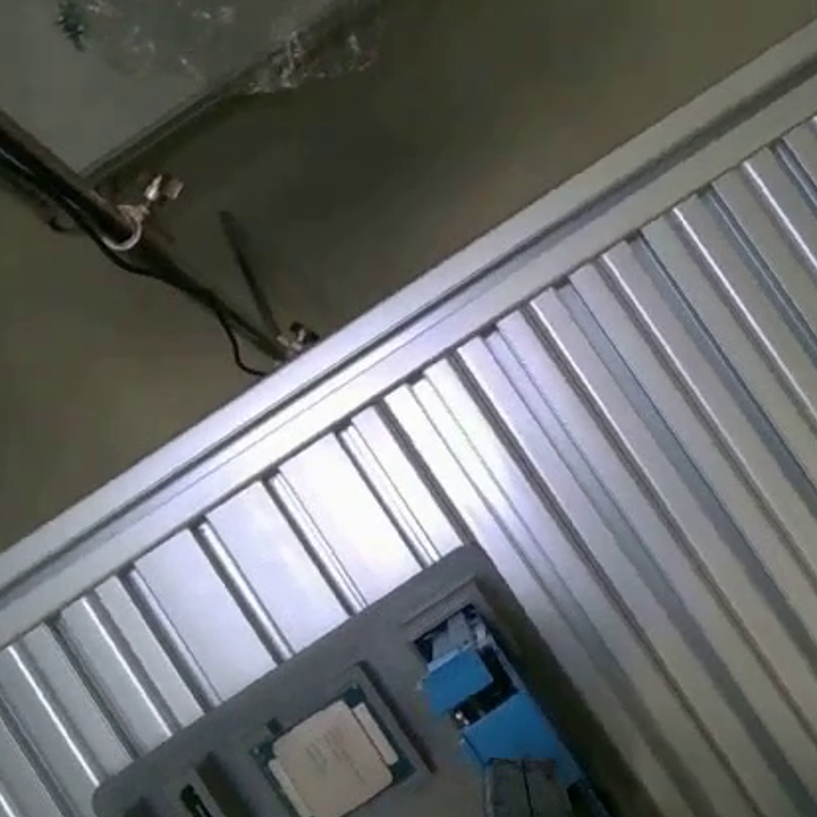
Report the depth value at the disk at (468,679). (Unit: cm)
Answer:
approximately 18.6 cm
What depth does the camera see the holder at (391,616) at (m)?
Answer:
approximately 0.343 m
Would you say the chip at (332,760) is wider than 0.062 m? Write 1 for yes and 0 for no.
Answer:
0
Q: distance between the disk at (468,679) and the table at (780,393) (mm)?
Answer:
approximately 237 mm
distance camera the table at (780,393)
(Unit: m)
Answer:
approximately 0.353 m
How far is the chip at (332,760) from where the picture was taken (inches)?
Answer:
approximately 12.8 in
